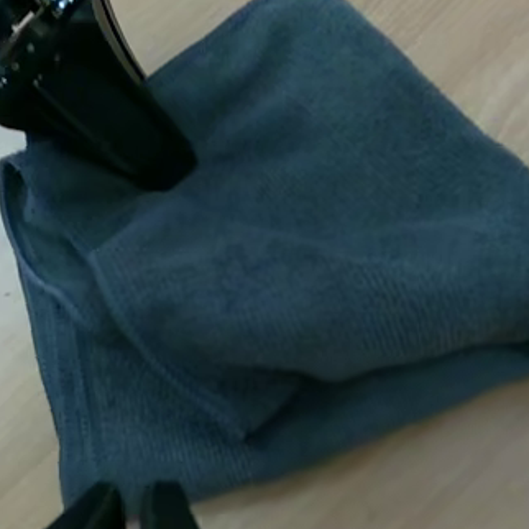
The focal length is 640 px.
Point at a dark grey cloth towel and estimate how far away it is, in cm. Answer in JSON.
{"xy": [360, 265], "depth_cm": 20.4}
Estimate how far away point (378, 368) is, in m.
0.217
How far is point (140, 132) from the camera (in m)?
0.235
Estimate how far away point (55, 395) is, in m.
0.224
